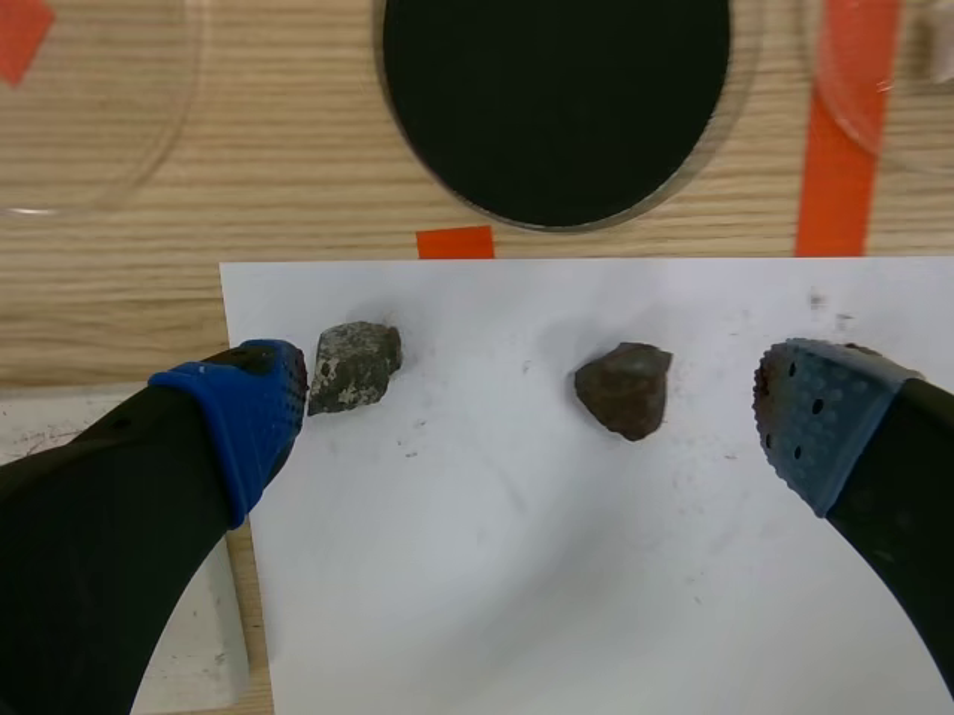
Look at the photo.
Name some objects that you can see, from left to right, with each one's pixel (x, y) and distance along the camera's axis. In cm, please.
- clear round dish: [106, 91]; 14.3 cm
- gray rock: [355, 362]; 14.2 cm
- white paper sheet: [465, 541]; 17.9 cm
- orange tape strip: [474, 242]; 15.6 cm
- black round disc: [555, 113]; 14.5 cm
- gray rock: [625, 389]; 14.9 cm
- clear round dish: [704, 155]; 15.2 cm
- orange tape strip: [857, 43]; 14.5 cm
- clear round dish: [868, 61]; 14.7 cm

